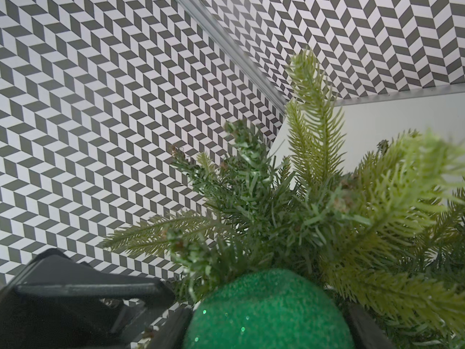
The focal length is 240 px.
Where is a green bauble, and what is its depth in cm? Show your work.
Location: (268, 338)
Edges: (187, 330), (348, 330)
Apparent span = 348 - 187 = 161 px
Actual span ~ 4.8 cm
Depth = focal length * actual span / apparent span = 240 * 4.8 / 161 = 7.2 cm
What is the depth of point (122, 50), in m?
0.573
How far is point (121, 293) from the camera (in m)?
0.114
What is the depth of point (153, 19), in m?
0.596
